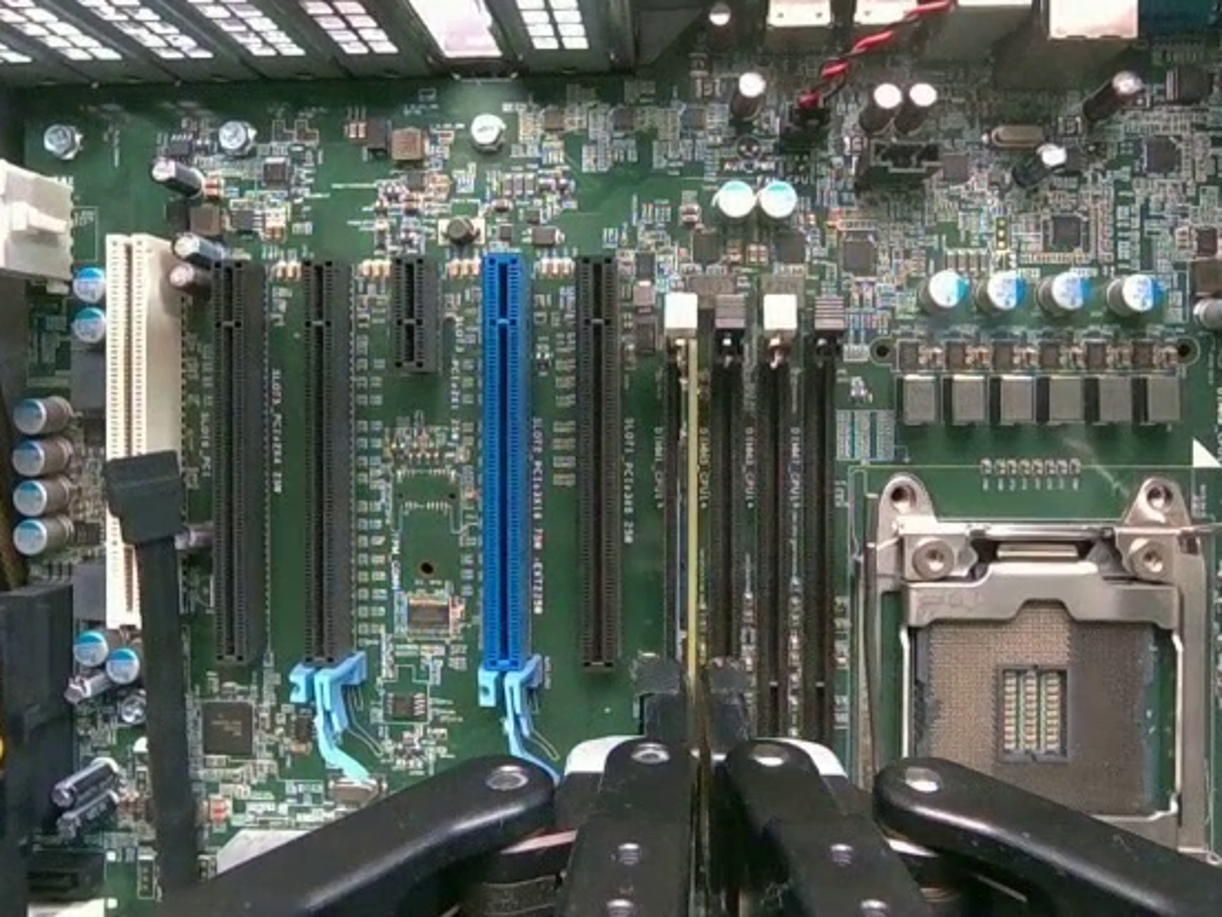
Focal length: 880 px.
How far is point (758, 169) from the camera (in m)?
0.20
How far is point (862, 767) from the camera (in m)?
0.19
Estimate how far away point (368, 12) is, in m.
0.17
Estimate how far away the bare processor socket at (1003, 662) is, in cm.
19.4
